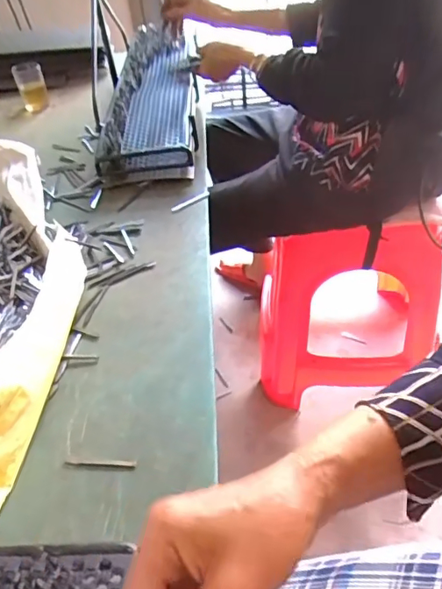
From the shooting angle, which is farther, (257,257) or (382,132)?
(257,257)

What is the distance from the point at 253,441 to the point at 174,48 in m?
0.89

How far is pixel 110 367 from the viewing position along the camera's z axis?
0.54 m

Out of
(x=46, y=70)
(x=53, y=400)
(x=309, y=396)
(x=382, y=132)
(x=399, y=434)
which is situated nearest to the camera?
(x=399, y=434)

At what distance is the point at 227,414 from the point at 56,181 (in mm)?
659

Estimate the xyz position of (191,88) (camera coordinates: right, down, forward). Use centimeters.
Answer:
(-5.8, -40.7, 101.7)

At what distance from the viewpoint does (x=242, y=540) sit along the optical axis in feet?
0.82

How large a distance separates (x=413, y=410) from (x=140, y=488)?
0.24 metres

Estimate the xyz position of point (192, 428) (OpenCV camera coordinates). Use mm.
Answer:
(-26, 122, 472)

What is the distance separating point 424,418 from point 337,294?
52.20 inches

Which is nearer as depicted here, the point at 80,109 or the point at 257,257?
the point at 80,109

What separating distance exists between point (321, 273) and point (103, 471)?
0.66 meters

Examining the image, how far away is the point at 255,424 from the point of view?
121.7cm

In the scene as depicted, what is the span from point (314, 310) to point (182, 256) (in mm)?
1094

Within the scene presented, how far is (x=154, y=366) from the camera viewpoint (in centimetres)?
53.8

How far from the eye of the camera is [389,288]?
4.871 ft

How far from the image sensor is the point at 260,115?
47.63 inches

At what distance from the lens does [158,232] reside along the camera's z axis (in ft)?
2.39

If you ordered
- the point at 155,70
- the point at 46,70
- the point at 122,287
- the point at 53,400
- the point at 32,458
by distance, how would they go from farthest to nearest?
the point at 46,70
the point at 155,70
the point at 122,287
the point at 53,400
the point at 32,458

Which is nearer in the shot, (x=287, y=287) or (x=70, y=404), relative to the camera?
(x=70, y=404)

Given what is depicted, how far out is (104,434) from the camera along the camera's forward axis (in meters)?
0.48

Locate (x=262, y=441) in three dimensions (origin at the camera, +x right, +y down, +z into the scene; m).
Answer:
(0.097, 0.340, 1.201)

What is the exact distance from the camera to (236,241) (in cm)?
102.2
